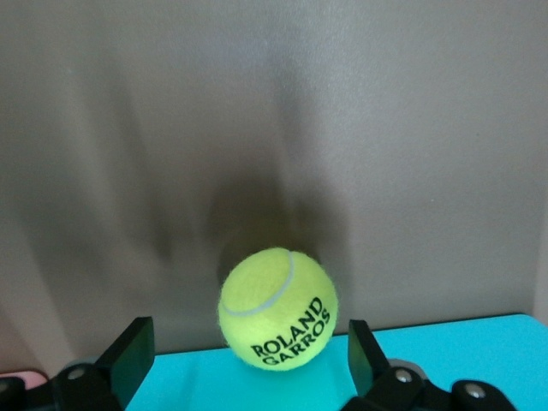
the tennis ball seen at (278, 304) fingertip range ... 0.017 m.
